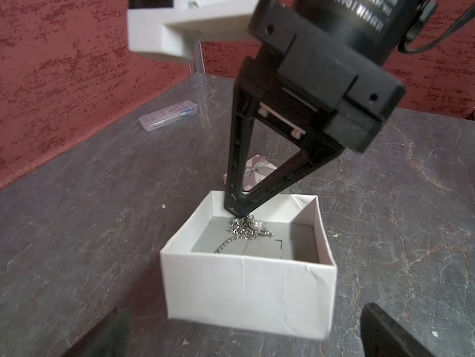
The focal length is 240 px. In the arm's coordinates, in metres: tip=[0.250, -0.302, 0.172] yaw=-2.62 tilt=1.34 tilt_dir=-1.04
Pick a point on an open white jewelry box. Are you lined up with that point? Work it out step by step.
Open white jewelry box: pixel (250, 294)
Spot straight below the gripper: below the picture
Error right in the picture ≈ 0.003 m
Error up in the picture ≈ 0.012 m
Picture right, in the arm's axes = (cos(yaw), sin(yaw)) = (cos(-2.62), sin(-2.62)) = (-0.867, -0.498)
Picture up, in the arm's axes = (-sin(yaw), cos(yaw)) = (0.498, -0.867)
Move = error right · picture right + error up · picture up = 0.003 · (-0.867, -0.498) + 0.012 · (0.498, -0.867) = (0.003, -0.012) m
Goal = tip + move = (0.250, -0.302) + (0.003, -0.012) = (0.253, -0.314) m
Length of the move = √(0.003² + (-0.012)²) = 0.012 m
Lined up (within 0.02 m)? 0.012 < 0.02, so yes
